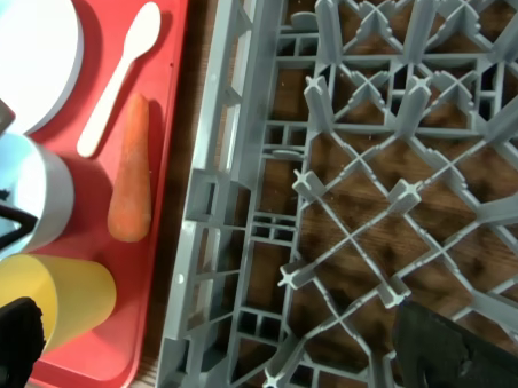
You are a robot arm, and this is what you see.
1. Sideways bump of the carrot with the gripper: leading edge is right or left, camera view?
Left
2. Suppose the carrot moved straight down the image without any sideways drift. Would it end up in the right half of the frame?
No
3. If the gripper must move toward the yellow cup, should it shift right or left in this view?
Left
